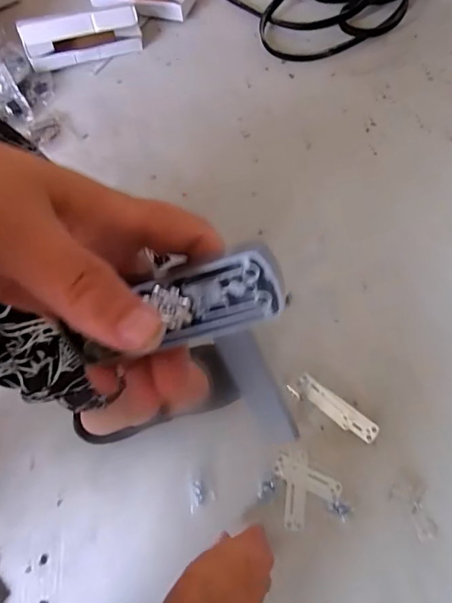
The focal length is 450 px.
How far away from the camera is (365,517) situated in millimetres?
614

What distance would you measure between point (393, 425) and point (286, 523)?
0.643ft

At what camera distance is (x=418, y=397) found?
656 millimetres

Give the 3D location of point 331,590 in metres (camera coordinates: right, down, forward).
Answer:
(0.134, 0.355, 0.594)

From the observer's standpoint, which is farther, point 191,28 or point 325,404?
point 191,28

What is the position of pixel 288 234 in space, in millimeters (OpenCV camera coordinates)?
(105, -113, 739)

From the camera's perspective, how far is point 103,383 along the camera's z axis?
220mm

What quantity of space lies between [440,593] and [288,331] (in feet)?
1.229

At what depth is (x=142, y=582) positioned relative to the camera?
0.615 metres

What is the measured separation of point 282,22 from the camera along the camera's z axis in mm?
927

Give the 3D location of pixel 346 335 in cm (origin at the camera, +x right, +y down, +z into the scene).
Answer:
(18.7, 5.1, 69.4)

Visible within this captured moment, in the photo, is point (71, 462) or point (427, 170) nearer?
point (71, 462)

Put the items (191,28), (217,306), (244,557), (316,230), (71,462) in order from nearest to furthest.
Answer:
1. (217,306)
2. (244,557)
3. (71,462)
4. (316,230)
5. (191,28)

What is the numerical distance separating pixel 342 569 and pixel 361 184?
22.79 inches

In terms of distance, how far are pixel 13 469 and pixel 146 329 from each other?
0.612 metres

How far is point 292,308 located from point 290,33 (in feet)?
2.086

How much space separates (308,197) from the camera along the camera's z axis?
771 mm

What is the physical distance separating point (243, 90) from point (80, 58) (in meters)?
0.330

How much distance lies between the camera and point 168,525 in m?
0.635

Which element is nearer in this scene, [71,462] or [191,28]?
[71,462]

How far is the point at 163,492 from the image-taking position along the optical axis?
0.648m

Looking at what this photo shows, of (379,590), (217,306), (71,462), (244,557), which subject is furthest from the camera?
(71,462)

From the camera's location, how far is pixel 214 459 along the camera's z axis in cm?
65.3
